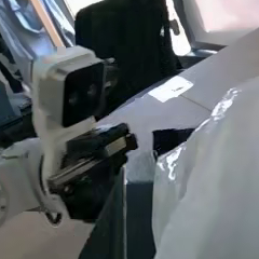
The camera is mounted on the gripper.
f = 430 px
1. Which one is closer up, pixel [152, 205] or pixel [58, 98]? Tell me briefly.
Of the two, pixel [152, 205] and pixel [58, 98], the one nearest the camera is pixel [152, 205].
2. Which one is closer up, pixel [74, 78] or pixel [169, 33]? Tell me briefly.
Of the two, pixel [74, 78] and pixel [169, 33], the one nearest the camera is pixel [74, 78].
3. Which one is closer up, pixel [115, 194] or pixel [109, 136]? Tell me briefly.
Of the two, pixel [115, 194] and pixel [109, 136], the one nearest the camera is pixel [115, 194].
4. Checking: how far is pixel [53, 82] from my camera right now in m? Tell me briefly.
Looking through the camera, pixel [53, 82] is about 0.299 meters away.
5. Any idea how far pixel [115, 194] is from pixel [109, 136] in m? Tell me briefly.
Pixel [115, 194] and pixel [109, 136] sit about 0.248 meters from each other.
